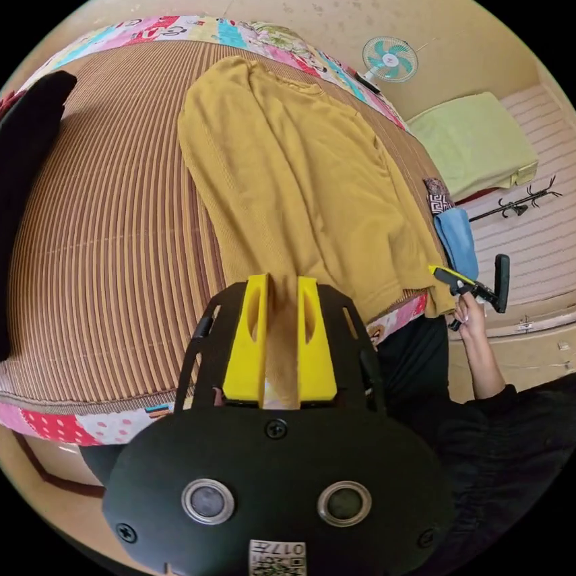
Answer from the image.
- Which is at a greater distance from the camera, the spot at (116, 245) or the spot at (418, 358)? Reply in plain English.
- The spot at (418, 358) is deeper.
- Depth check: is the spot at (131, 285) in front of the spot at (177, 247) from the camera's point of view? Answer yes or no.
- yes
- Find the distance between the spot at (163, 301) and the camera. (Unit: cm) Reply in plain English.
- 16.4cm.
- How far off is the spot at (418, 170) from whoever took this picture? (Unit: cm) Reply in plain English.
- I'd say 71.8cm.
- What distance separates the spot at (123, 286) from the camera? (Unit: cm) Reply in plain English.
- 14.5cm, roughly.
